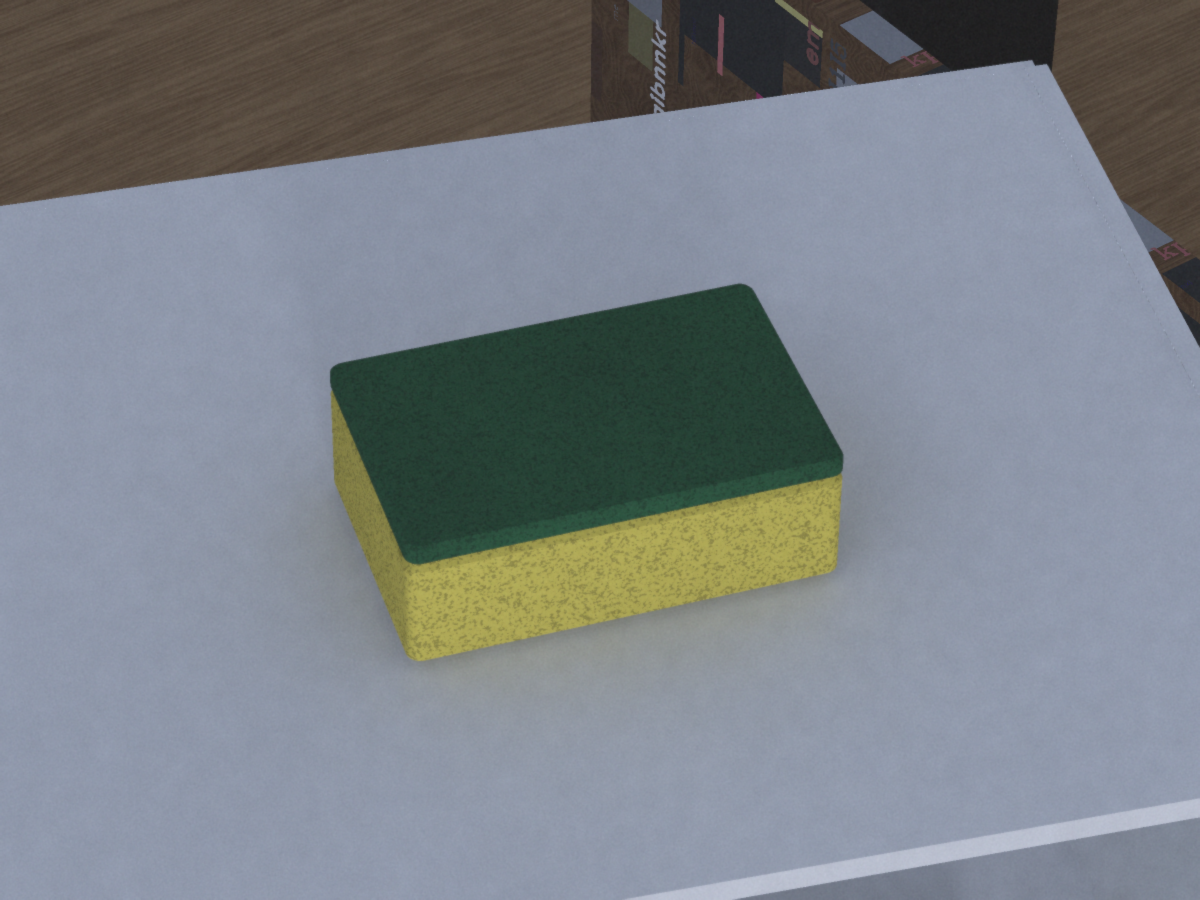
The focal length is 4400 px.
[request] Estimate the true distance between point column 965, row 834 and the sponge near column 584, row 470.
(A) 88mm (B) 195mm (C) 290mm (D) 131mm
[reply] D
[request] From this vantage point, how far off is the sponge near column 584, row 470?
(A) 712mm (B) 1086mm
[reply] B
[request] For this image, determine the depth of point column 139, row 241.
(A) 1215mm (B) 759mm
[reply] A
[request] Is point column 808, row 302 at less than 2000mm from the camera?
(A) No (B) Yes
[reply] B
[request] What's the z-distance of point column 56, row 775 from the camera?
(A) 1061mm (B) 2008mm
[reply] A
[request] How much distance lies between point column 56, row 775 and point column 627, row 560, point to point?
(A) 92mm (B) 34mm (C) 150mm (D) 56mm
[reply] C
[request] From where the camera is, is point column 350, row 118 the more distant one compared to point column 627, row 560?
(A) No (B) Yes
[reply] B
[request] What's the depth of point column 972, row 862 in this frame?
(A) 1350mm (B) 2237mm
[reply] A
